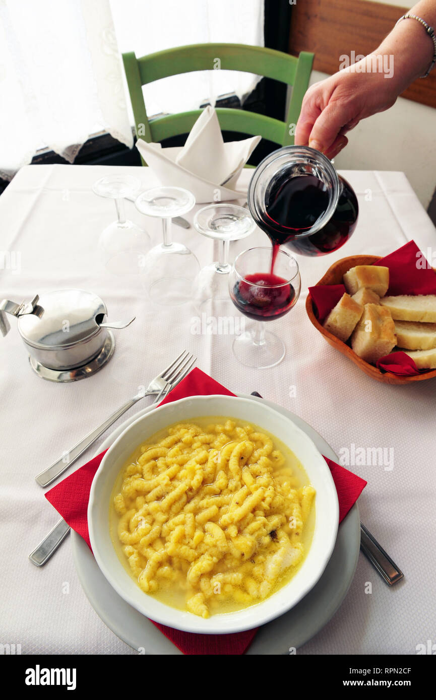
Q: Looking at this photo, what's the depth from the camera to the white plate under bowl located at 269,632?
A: about 42.9cm
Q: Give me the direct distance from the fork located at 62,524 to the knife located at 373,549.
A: about 28.5cm
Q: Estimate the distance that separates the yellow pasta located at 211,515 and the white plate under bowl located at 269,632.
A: about 10.2cm
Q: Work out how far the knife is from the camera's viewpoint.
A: about 48.6cm
